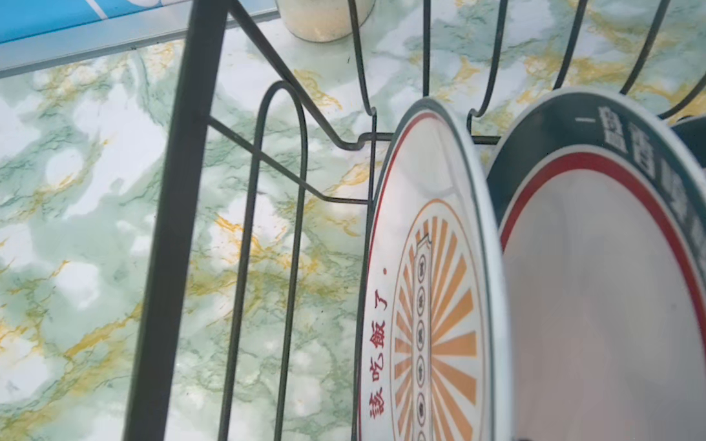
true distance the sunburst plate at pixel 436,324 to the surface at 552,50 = 0.205 m
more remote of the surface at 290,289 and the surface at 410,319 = the surface at 290,289
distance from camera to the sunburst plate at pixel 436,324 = 0.130 m
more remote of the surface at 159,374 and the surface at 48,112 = the surface at 48,112
